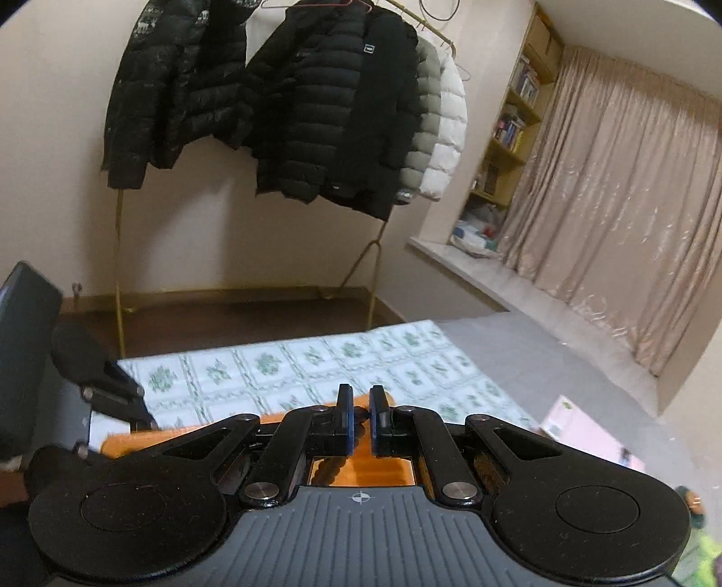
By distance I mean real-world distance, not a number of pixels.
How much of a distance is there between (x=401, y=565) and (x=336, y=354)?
0.57 m

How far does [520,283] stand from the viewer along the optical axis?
5.876 ft

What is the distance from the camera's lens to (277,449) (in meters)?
0.07

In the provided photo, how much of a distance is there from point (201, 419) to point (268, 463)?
38.9 cm

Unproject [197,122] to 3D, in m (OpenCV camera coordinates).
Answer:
(-0.483, -0.560, 0.794)

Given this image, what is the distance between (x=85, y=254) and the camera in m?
0.99

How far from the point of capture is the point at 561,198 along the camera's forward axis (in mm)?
1757

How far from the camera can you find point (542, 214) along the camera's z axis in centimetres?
185.1

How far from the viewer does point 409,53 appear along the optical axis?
2.625 ft

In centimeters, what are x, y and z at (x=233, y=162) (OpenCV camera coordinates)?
(-50.4, -58.7, 116.1)

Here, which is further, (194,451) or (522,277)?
(522,277)

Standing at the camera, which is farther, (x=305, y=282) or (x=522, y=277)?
(x=522, y=277)

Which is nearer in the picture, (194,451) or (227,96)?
(194,451)

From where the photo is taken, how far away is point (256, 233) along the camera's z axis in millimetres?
1419

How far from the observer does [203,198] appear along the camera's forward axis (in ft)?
3.87

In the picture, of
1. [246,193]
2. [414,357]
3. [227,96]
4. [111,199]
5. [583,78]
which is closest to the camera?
[414,357]

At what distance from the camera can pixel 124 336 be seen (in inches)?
44.19

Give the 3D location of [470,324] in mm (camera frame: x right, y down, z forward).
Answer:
(310, 36, 923)

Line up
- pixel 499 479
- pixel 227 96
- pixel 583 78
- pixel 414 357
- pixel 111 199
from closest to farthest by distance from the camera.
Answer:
1. pixel 499 479
2. pixel 414 357
3. pixel 227 96
4. pixel 111 199
5. pixel 583 78

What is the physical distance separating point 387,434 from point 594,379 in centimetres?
116.2

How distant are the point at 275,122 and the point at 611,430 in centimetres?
131.5

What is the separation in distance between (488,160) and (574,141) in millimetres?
620

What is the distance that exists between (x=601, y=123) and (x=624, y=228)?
70.3 cm
